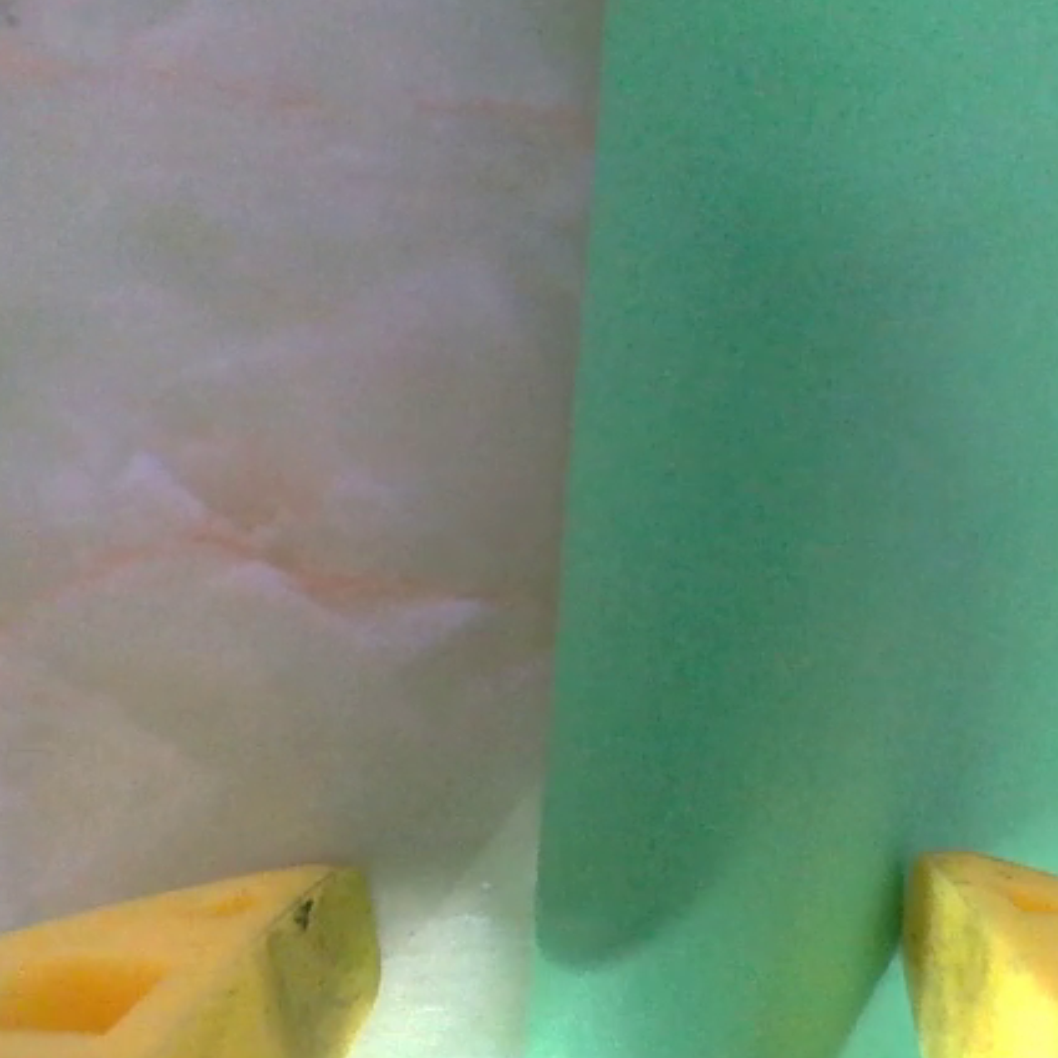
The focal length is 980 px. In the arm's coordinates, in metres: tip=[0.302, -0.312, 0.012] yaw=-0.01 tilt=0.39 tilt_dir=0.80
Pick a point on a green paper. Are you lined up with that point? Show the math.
Green paper: pixel (999, 297)
Going straight down, the gripper lands at: (626, 837)
Offset right in the picture ≈ 0.033 m
Offset up in the picture ≈ 0.051 m
Picture right, in the arm's axes = (cos(yaw), sin(yaw)) = (cos(-0.01), sin(-0.01)) = (1.000, -0.010)
Picture up, in the arm's axes = (-sin(yaw), cos(yaw)) = (0.010, 1.000)
Move = offset right × picture right + offset up × picture up = 0.033 × (1.000, -0.010) + 0.051 × (0.010, 1.000) = (0.034, 0.051) m
New position = tip + move = (0.302, -0.312) + (0.034, 0.051) = (0.336, -0.261) m
Distance to move = √(0.034² + 0.051²) = 0.061 m
Lined up (within 0.02 m)? 0.061 ≥ 0.02, so no
